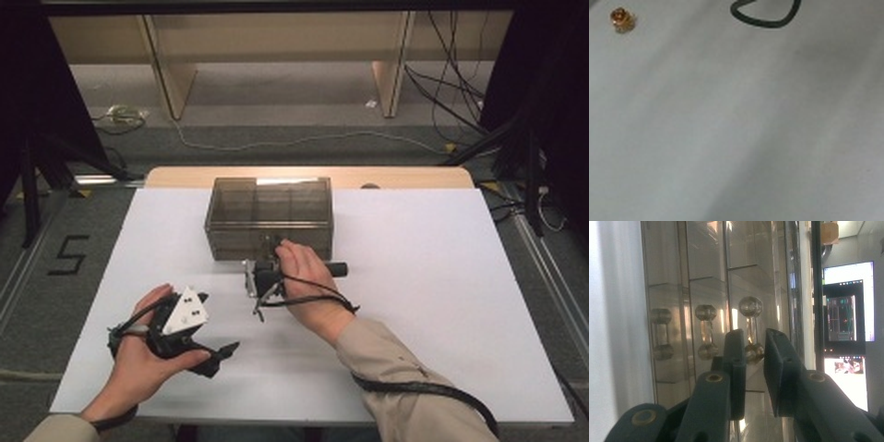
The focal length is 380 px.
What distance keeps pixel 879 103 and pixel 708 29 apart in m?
0.094

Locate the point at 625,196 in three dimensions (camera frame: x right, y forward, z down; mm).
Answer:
(-49, 167, 38)

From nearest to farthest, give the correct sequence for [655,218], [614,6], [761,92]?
[655,218]
[761,92]
[614,6]

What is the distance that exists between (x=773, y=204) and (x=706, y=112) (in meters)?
0.053

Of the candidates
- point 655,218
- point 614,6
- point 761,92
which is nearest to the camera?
point 655,218

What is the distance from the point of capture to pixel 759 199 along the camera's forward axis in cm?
16.5

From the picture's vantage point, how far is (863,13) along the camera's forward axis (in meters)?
0.210

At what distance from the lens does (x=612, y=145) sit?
0.179 metres

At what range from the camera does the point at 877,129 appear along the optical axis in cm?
17.8

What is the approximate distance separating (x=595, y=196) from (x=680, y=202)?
1.53 inches

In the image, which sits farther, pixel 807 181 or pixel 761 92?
pixel 761 92

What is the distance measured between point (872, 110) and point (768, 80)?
49 millimetres

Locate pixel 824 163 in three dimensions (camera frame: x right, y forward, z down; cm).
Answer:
(3.6, 17.1, 2.2)

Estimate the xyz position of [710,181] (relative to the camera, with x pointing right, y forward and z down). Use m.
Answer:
(-0.012, 0.169, 0.031)

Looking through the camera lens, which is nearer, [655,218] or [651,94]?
[655,218]

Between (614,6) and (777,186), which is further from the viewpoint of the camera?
(614,6)

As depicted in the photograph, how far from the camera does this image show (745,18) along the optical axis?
213 mm

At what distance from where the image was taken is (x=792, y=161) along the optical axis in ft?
0.565

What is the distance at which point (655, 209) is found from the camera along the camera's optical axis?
0.163 meters

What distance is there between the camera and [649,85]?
0.195m

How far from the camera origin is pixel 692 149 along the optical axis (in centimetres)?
17.7

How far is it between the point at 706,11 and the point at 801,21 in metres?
0.053

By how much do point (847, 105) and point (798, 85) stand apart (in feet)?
0.078
